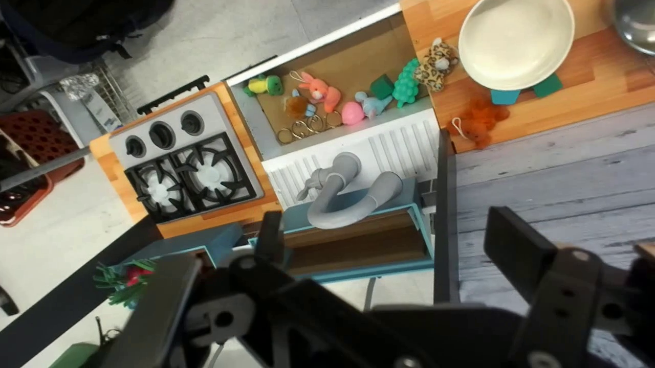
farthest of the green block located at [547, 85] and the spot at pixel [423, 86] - The spot at pixel [423, 86].
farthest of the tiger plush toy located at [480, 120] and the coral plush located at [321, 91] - The coral plush.
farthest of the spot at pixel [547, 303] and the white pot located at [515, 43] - The white pot located at [515, 43].
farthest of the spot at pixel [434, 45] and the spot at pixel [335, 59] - The spot at pixel [335, 59].
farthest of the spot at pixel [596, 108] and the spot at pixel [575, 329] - The spot at pixel [596, 108].
